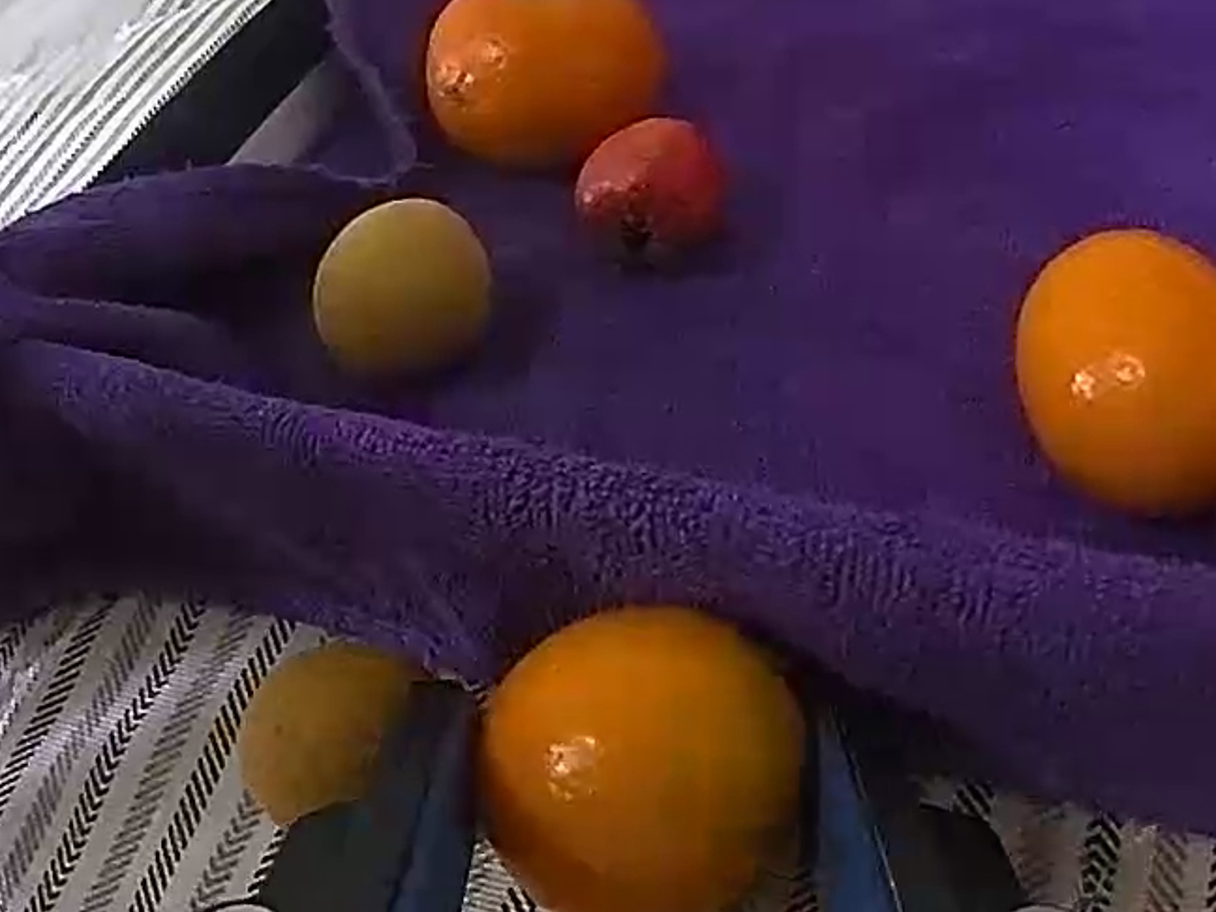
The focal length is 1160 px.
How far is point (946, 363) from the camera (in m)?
0.159
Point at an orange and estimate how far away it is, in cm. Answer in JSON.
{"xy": [640, 770], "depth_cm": 10.2}
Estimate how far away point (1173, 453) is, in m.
0.121
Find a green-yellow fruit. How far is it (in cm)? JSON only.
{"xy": [400, 286], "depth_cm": 16.2}
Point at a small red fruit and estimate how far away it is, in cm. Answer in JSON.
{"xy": [650, 192], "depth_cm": 16.9}
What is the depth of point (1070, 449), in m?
0.130
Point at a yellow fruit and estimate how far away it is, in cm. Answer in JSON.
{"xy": [321, 732], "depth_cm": 12.2}
